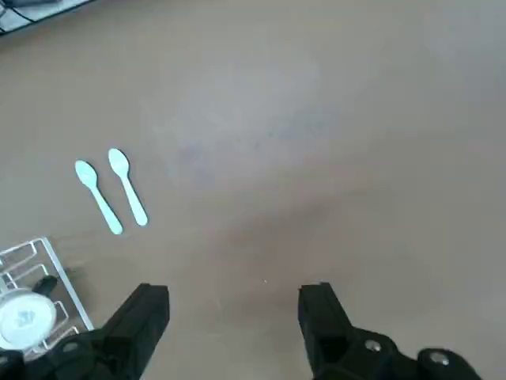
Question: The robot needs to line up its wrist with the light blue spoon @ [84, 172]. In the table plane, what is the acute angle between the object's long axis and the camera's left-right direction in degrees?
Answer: 63 degrees

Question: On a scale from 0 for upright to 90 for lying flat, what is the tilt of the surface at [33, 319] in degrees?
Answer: 63 degrees

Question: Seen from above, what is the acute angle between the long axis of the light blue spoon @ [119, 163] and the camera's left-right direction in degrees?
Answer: 69 degrees

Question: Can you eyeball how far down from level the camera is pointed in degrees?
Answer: 80 degrees

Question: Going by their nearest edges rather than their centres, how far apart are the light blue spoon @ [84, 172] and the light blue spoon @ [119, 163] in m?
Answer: 0.031m

